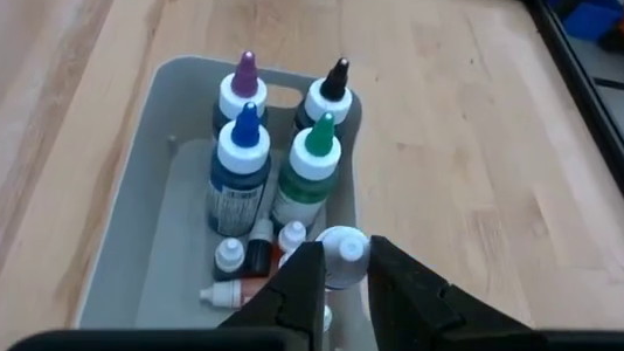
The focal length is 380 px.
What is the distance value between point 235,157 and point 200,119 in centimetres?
10.7

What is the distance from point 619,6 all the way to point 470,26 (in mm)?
2406

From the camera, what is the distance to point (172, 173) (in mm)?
289

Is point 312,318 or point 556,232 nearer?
point 312,318

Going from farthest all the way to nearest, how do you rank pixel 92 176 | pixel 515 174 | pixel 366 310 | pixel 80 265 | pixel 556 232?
pixel 515 174, pixel 556 232, pixel 92 176, pixel 80 265, pixel 366 310

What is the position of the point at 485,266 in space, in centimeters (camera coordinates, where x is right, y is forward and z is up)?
(14.3, 31.1, -7.5)

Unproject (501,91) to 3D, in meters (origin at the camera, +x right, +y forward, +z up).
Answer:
(0.221, 0.445, 0.097)

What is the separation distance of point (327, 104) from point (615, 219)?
33.9cm

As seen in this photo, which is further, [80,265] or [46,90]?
[46,90]

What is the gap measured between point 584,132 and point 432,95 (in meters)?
0.193

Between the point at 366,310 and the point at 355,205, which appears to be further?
the point at 355,205

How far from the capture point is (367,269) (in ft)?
0.322

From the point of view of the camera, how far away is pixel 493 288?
302 millimetres

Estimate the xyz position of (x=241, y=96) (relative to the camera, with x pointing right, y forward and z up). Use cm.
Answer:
(-4.0, 21.8, 4.5)

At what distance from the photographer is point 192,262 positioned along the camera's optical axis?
257mm

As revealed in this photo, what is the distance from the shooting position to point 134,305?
0.740 ft

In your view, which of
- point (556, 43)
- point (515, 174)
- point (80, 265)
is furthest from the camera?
point (556, 43)

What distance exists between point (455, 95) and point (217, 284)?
0.325 meters

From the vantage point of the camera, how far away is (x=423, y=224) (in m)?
0.320

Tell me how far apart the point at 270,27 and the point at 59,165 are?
247 mm

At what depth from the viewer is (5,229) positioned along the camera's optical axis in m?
0.240

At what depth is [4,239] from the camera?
23.7 cm

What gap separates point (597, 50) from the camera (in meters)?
2.302
